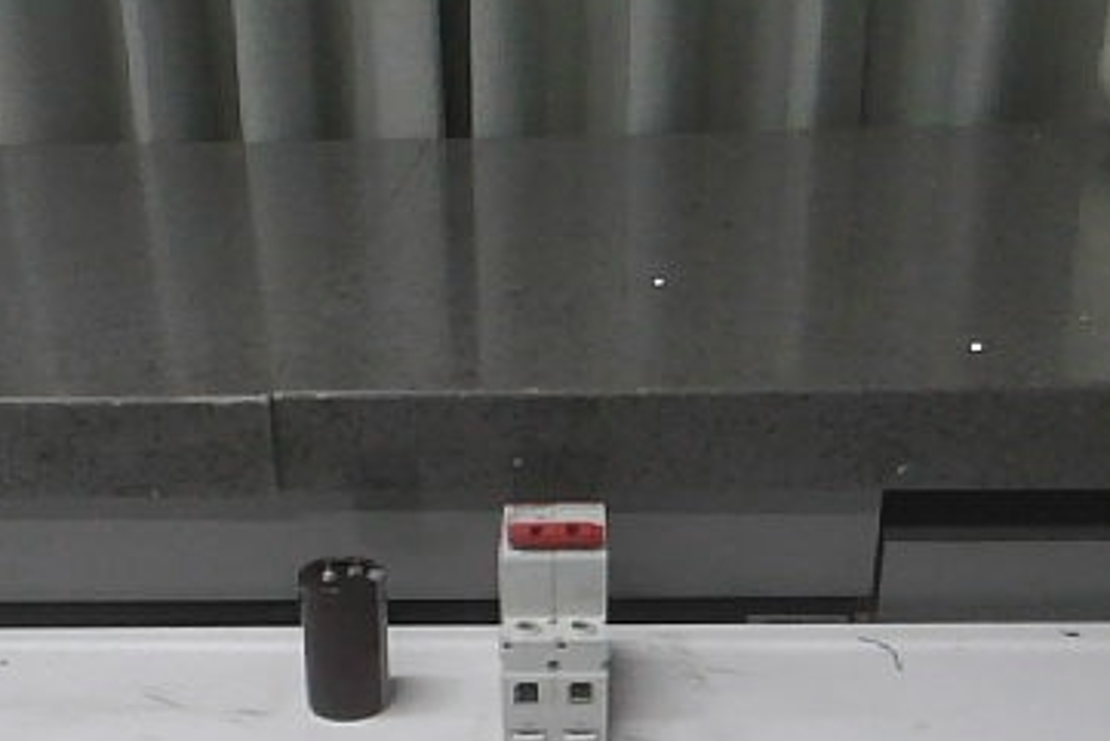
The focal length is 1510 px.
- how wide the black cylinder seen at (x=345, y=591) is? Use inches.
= 1.1
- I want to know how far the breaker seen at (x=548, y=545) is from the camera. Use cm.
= 48.9
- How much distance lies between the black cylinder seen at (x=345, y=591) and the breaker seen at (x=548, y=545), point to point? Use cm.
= 7.1
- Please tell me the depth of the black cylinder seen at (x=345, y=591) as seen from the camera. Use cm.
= 50.8
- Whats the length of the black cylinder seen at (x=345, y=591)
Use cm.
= 5.7
